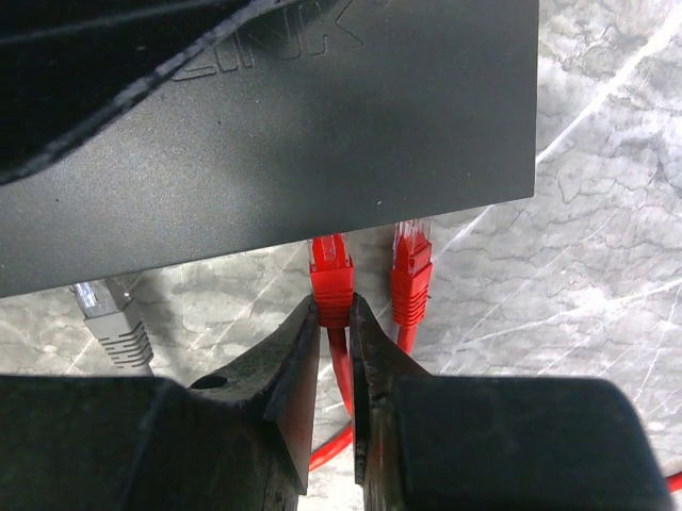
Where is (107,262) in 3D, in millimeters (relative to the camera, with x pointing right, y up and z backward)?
(-64, -2, -110)

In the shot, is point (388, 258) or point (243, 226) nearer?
point (243, 226)

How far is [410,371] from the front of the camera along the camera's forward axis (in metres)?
0.08

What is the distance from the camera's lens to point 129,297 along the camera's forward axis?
13.2 cm

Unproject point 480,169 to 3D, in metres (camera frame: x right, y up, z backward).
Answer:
(0.034, 0.022, -0.109)

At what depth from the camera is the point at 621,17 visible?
119mm

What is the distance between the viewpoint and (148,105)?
9.4cm

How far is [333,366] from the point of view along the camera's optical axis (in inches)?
5.85

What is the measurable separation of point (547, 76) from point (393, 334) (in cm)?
10.1

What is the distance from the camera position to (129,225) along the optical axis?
10.6 cm

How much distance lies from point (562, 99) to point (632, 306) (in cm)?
9.1

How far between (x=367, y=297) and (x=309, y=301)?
25 millimetres

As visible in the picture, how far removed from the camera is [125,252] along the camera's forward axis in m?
0.11

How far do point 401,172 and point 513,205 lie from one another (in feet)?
0.18

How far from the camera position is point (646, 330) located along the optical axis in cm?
17.0

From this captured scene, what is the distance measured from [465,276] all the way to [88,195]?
0.391ft

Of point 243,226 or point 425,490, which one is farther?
point 243,226

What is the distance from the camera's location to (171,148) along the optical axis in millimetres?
98

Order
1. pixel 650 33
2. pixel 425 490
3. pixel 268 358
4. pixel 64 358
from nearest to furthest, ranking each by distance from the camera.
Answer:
pixel 425 490 < pixel 268 358 < pixel 650 33 < pixel 64 358

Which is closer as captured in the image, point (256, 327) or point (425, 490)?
point (425, 490)

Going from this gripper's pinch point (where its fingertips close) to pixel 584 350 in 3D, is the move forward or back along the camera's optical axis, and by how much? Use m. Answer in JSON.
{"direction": "forward", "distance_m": 0.023}

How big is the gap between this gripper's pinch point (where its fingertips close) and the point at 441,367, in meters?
0.06

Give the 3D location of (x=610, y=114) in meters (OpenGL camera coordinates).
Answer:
(0.082, 0.044, -0.131)

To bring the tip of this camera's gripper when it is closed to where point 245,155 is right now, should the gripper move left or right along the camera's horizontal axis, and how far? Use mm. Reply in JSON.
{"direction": "left", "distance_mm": 20}

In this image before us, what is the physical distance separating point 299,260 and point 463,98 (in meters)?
0.07

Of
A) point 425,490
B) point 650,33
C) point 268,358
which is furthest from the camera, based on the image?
point 650,33

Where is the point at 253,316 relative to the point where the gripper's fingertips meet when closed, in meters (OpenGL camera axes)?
(-0.029, -0.004, -0.002)
